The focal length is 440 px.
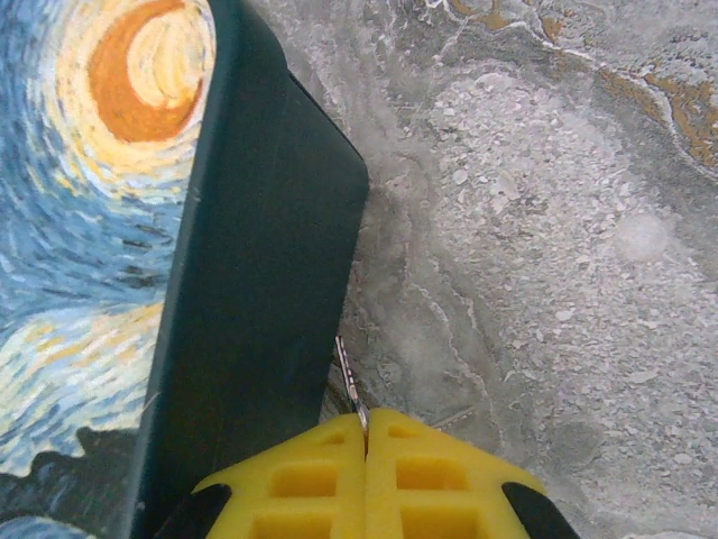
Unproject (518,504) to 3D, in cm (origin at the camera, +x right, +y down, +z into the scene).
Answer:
(2.1, 3.1, 5.8)

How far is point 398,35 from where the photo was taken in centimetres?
12.9

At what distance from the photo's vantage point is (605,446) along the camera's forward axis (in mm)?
108

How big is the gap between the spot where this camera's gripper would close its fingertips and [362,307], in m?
0.041

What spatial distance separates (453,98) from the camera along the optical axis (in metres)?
0.123

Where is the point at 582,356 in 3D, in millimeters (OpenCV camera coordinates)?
(56, 22, 111)

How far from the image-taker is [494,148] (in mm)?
119

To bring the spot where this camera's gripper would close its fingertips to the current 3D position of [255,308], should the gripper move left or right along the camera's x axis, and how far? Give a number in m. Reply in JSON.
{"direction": "left", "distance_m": 0.019}

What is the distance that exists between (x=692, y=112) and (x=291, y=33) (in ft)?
0.376

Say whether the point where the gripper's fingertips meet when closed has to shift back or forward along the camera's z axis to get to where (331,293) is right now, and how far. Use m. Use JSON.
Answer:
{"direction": "forward", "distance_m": 0.018}

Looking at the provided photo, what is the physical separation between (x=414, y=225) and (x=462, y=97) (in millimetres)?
38

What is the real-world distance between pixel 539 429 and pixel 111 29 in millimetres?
122

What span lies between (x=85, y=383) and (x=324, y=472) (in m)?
0.038

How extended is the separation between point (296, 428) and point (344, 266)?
0.043m

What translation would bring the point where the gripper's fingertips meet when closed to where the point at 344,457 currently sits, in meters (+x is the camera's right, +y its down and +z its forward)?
(-0.004, -0.005, -0.022)

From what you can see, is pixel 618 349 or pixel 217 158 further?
pixel 618 349

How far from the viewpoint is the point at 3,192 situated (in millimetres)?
63

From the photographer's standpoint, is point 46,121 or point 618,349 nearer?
point 46,121

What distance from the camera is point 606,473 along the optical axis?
108 mm

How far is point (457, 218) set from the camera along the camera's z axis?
0.397 feet

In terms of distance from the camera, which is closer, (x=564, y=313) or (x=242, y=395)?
(x=242, y=395)

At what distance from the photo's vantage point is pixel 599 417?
0.357 feet

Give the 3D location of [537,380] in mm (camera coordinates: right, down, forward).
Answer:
(46, 29, 113)

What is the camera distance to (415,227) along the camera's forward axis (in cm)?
12.4

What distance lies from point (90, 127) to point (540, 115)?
0.344 feet
